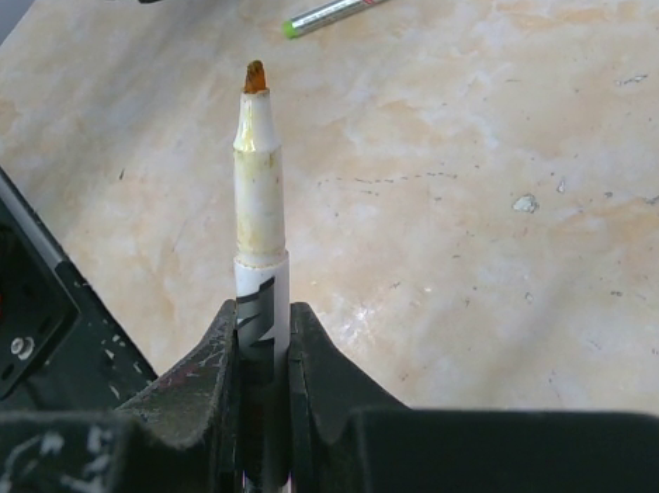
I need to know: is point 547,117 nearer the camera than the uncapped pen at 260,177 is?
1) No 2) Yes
1
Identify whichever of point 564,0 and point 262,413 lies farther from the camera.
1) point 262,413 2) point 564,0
2
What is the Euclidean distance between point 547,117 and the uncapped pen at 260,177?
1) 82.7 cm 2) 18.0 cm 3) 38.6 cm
2
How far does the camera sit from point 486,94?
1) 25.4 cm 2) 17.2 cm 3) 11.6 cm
1
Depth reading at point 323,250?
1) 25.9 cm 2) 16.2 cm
1
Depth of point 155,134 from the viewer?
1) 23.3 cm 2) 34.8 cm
2
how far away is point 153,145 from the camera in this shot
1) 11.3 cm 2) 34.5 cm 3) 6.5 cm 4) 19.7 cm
2
